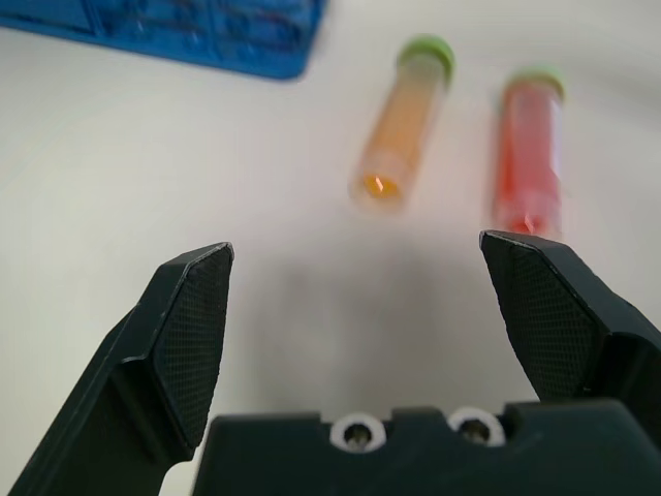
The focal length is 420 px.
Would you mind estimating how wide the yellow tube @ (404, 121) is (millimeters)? 29 mm
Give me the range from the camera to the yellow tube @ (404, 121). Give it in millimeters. 206 mm
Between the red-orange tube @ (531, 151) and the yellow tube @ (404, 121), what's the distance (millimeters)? 63 mm
